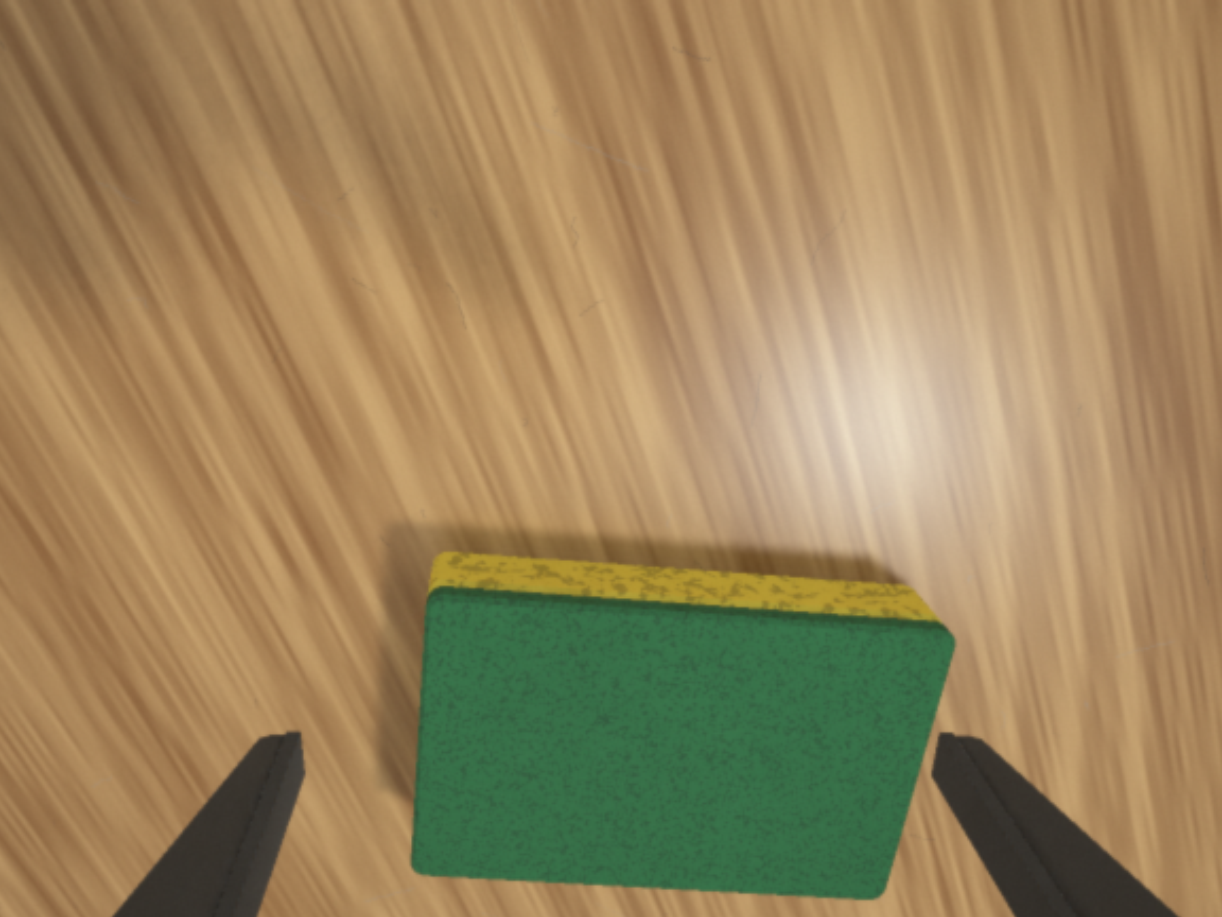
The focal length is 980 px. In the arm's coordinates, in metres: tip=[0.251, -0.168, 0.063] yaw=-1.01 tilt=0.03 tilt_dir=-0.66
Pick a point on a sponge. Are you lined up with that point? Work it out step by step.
Sponge: at (669, 727)
Going straight down, the gripper lands at: (565, 452)
Offset right in the picture ≈ 0.022 m
Offset up in the picture ≈ -0.054 m
Picture right, in the arm's axes = (cos(yaw), sin(yaw)) = (cos(-1.01), sin(-1.01)) = (0.532, -0.847)
Picture up, in the arm's axes = (-sin(yaw), cos(yaw)) = (0.847, 0.532)
Move = offset right × picture right + offset up × picture up = 0.022 × (0.532, -0.847) + (-0.054) × (0.847, 0.532) = (-0.034, -0.047) m
Target = tip + move = (0.251, -0.168) + (-0.034, -0.047) = (0.217, -0.215) m
Distance to move = √((-0.034)² + (-0.047)²) = 0.058 m
Lined up (within 0.02 m)? 0.058 ≥ 0.02, so no
